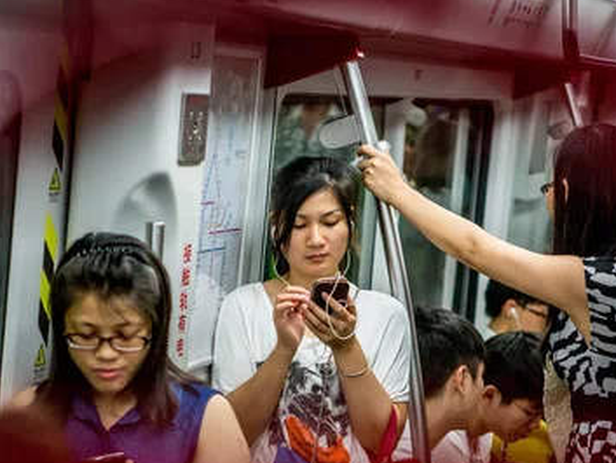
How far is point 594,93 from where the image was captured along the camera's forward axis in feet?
8.64

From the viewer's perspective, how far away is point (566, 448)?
2.37m

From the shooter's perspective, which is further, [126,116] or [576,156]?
[576,156]

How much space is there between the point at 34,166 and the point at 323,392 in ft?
2.14

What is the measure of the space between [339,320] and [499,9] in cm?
86

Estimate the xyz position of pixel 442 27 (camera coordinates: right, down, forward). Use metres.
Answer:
(0.29, -0.44, 2.63)

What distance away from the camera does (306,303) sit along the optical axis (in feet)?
7.14

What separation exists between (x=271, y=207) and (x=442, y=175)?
50 cm

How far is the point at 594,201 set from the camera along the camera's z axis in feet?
7.95

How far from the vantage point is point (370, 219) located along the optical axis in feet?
7.62

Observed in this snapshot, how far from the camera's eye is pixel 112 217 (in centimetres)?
207

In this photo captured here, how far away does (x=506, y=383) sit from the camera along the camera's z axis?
2.49 meters

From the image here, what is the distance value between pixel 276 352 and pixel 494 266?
0.52 meters

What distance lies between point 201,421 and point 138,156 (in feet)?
1.54

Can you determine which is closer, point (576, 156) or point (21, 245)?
point (21, 245)

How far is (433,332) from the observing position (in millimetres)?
2407

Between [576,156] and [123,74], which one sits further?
[576,156]

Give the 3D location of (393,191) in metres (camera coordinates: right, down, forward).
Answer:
(0.17, -0.08, 2.35)

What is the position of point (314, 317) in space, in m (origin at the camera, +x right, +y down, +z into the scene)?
(0.01, 0.15, 2.18)

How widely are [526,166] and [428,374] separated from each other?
53 cm

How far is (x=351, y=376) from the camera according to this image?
2236 millimetres
